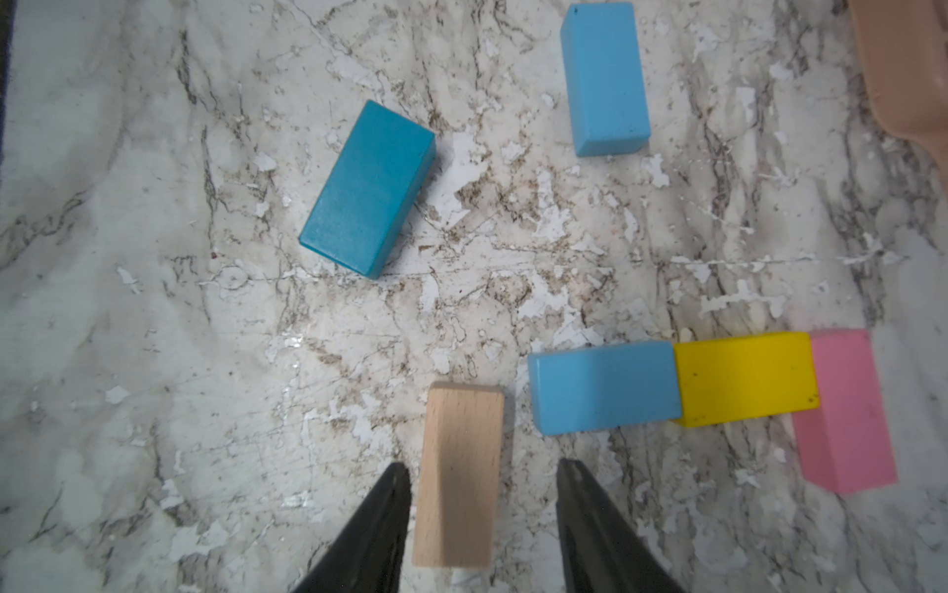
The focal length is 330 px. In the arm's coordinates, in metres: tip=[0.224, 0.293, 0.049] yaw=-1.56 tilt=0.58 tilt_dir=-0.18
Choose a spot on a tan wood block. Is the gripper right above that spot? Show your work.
Tan wood block: at (459, 480)
Spot straight below the gripper: (467, 448)
Gap right in the image: about -0.003 m
Gap up in the image: about -0.011 m
Image right, in the arm's axes = (cos(yaw), sin(yaw)) = (cos(-1.56), sin(-1.56)) = (0.011, -1.000)
Image up, in the arm's axes = (-sin(yaw), cos(yaw)) = (1.000, 0.011)
Move = gap right * image right + gap up * image up = -0.003 * (0.011, -1.000) + (-0.011) * (1.000, 0.011) = (-0.011, 0.003) m
Target = tip + move = (0.224, 0.293) + (-0.011, 0.003) = (0.213, 0.296) m
Distance to move = sqrt((-0.011)^2 + 0.003^2) = 0.011 m
Lined up (within 0.02 m)? 0.011 < 0.02, so yes
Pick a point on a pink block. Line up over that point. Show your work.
Pink block: at (844, 443)
Spot straight below the gripper: (467, 448)
Gap right in the image: about 0.157 m
Gap up in the image: about -0.001 m
Image right, in the arm's axes = (cos(yaw), sin(yaw)) = (cos(-1.56), sin(-1.56)) = (0.011, -1.000)
Image up, in the arm's axes = (-sin(yaw), cos(yaw)) = (1.000, 0.011)
Move = gap right * image right + gap up * image up = 0.157 * (0.011, -1.000) + (-0.001) * (1.000, 0.011) = (0.001, -0.157) m
Target = tip + move = (0.224, 0.293) + (0.001, -0.157) = (0.225, 0.136) m
Distance to move = sqrt(0.001^2 + (-0.157)^2) = 0.157 m
Already lined up (within 0.02 m)? 0.157 >= 0.02, so no
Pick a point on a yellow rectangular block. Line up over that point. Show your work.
Yellow rectangular block: at (742, 377)
Spot straight below the gripper: (467, 448)
Gap right in the image: about 0.111 m
Gap up in the image: about 0.025 m
Image right, in the arm's axes = (cos(yaw), sin(yaw)) = (cos(-1.56), sin(-1.56)) = (0.011, -1.000)
Image up, in the arm's axes = (-sin(yaw), cos(yaw)) = (1.000, 0.011)
Move = gap right * image right + gap up * image up = 0.111 * (0.011, -1.000) + 0.025 * (1.000, 0.011) = (0.026, -0.111) m
Target = tip + move = (0.224, 0.293) + (0.026, -0.111) = (0.250, 0.182) m
Distance to move = sqrt(0.026^2 + (-0.111)^2) = 0.114 m
Already lined up (within 0.02 m)? 0.114 >= 0.02, so no
